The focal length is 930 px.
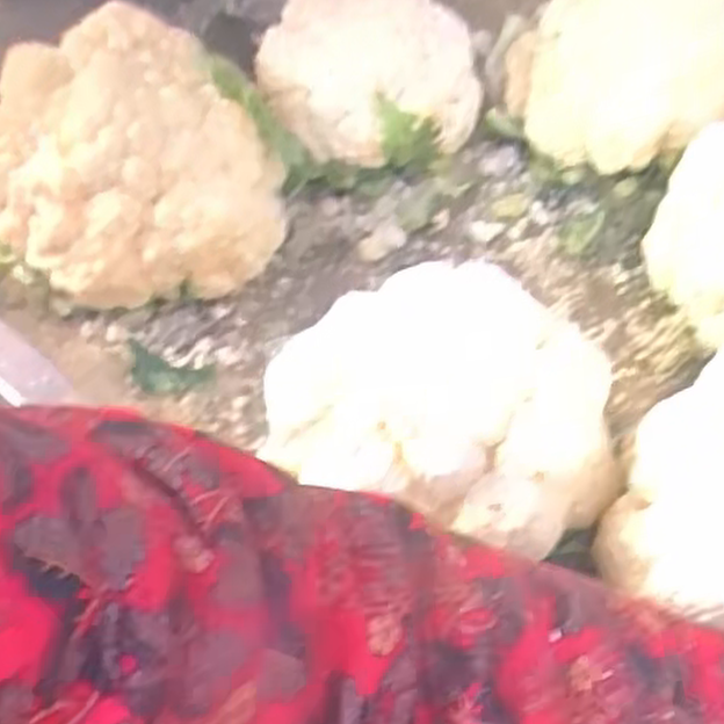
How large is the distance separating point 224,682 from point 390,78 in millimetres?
545

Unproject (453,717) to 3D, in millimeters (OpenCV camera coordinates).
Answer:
(28, 111, 282)

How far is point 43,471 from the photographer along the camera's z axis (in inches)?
8.70

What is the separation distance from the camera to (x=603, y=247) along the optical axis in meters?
0.704

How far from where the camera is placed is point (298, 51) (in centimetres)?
70.4

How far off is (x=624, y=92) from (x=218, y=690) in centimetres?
56.3

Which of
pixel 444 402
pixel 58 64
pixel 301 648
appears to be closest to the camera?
pixel 301 648

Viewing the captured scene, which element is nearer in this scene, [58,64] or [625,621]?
[625,621]

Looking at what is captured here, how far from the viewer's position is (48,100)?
1.969ft

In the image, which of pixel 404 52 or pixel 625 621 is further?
pixel 404 52

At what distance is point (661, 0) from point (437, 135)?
178 mm

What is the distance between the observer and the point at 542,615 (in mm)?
307

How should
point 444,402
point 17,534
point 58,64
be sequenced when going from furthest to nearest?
point 58,64
point 444,402
point 17,534

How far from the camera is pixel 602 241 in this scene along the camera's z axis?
0.704m

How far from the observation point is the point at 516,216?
72.6 centimetres

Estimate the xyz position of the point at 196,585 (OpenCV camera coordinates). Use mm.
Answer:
(-43, 58, 238)

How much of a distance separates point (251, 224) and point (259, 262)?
49 millimetres

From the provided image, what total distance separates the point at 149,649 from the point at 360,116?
52.2 cm

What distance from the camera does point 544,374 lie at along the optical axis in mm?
455

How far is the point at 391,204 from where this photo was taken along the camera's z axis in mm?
729

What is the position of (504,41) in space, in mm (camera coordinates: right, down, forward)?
(114, -255, 757)

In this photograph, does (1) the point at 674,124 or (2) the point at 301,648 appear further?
(1) the point at 674,124

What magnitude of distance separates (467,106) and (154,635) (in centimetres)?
56.6
